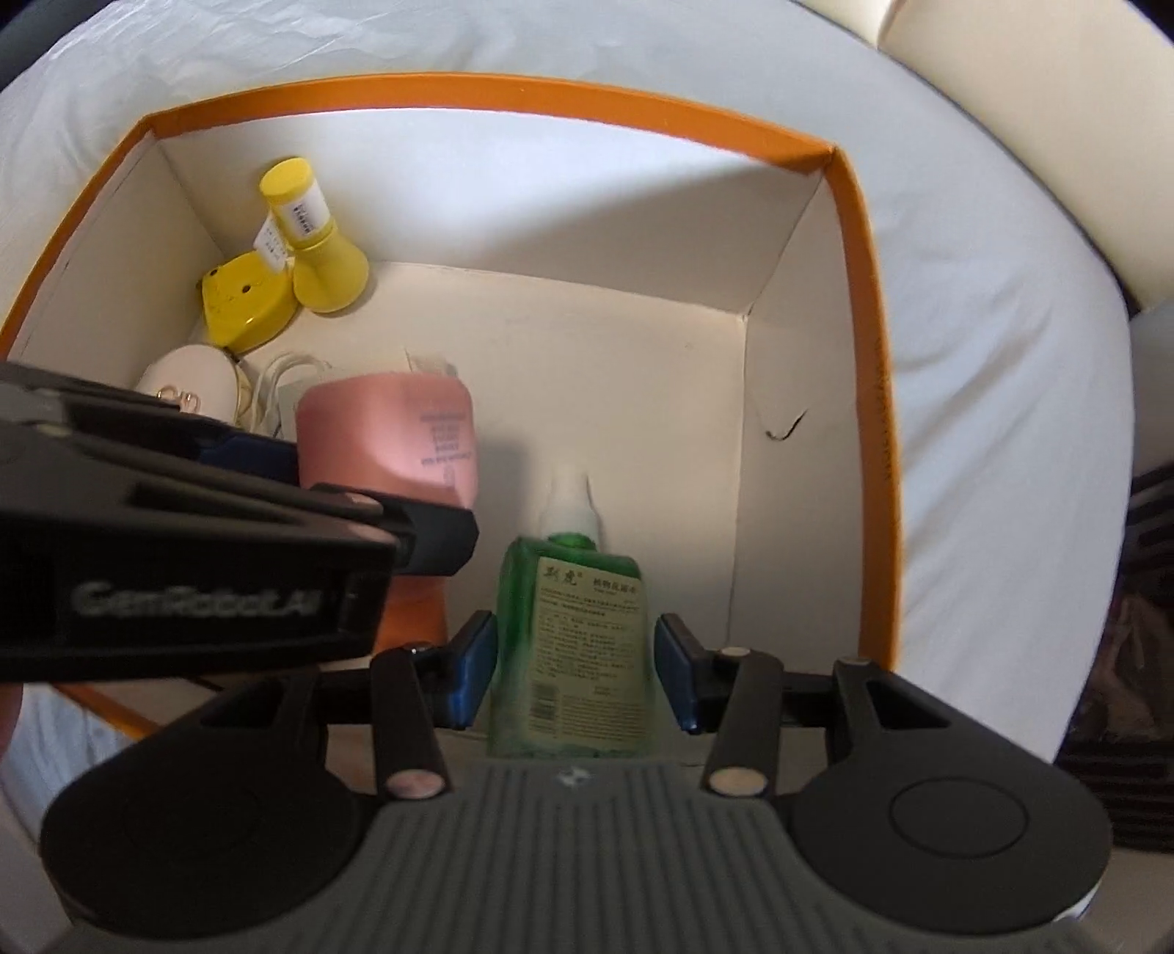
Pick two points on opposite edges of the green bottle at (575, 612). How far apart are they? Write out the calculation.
Real size ≈ 3.7 cm
Opposite edges: (497, 612), (646, 612)
Apparent size = 646 - 497 = 149 px
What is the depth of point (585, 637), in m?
0.128
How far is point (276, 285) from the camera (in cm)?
21.8
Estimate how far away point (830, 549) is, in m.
0.143
